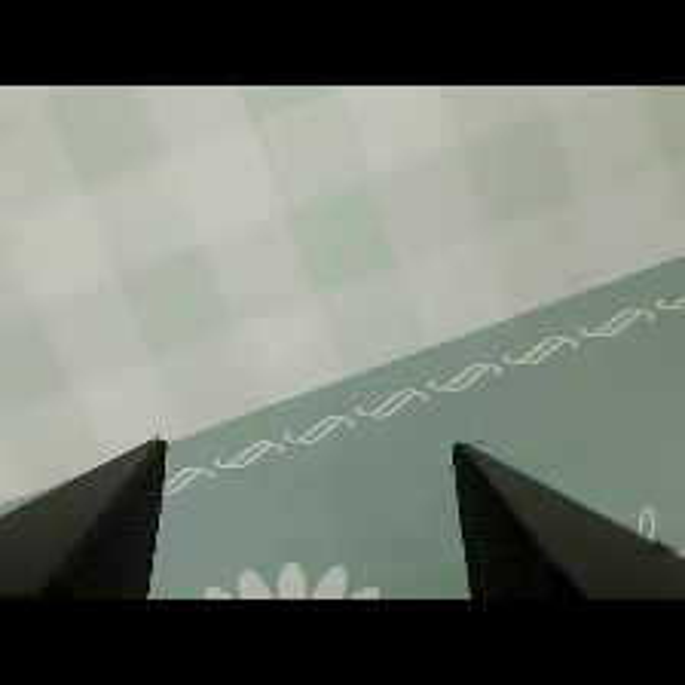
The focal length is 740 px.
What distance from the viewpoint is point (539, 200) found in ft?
1.012

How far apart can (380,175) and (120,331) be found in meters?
0.130

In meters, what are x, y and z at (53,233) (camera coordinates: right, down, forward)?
(-0.113, -0.051, 0.312)

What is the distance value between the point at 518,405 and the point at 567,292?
0.177ft

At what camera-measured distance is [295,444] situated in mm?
332

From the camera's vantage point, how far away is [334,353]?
32.3cm

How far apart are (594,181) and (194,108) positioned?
169 millimetres

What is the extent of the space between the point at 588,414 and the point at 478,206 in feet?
0.347

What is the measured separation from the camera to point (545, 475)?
335 millimetres

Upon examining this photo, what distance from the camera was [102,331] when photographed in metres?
0.321

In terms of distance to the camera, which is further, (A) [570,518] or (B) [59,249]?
(B) [59,249]

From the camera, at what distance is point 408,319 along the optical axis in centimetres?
32.0

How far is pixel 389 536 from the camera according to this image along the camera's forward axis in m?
0.341

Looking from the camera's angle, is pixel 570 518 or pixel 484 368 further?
pixel 484 368

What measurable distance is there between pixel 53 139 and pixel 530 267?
20.7 centimetres

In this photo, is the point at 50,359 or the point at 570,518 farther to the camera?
the point at 50,359

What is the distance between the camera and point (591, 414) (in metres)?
0.328

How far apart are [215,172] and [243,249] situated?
0.034m

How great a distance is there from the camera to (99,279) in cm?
31.6

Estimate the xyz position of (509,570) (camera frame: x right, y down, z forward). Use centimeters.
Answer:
(2.5, 2.8, 9.6)

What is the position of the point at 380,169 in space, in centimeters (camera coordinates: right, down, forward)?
(2.6, -7.7, 30.6)
